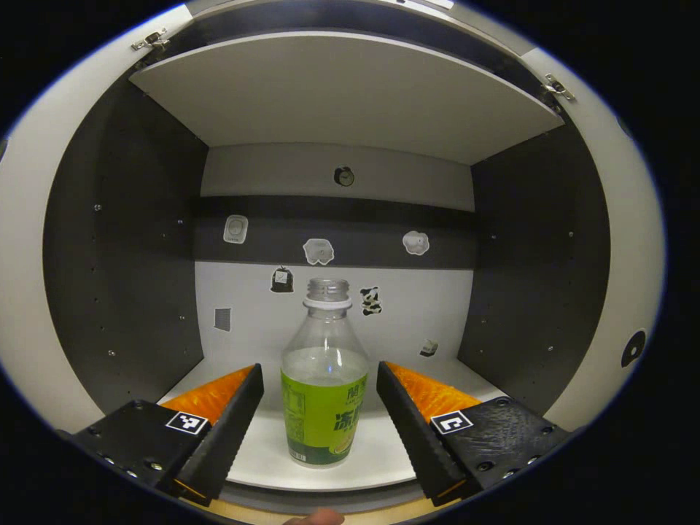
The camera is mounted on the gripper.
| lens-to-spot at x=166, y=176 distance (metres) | 0.201 |
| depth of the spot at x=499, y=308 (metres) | 0.303 |
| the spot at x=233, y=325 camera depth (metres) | 0.321 |
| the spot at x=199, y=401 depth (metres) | 0.083 |
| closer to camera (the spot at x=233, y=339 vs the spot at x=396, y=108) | spot at x=396, y=108 |
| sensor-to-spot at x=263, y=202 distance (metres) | 0.310 |
